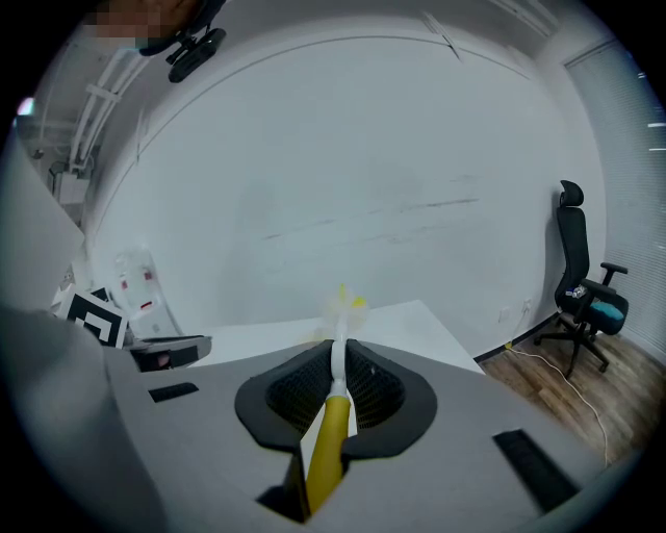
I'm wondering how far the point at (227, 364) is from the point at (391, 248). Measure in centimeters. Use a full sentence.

The distance from the point at (391, 248) to the point at (227, 364) is 70.6 cm.

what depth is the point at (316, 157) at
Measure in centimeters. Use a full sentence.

The point at (316, 157) is at a depth of 58.9 cm.

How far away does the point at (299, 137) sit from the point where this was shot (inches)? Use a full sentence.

Along the camera's viewing axis, the point at (299, 137) is 22.4 in out.

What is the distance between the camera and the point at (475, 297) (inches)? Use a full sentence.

The camera is separated from the point at (475, 297) by 27.2 in.

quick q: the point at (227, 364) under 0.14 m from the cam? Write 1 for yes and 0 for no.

0

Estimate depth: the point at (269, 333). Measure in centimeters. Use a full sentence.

The camera sees the point at (269, 333) at a depth of 47.0 cm.

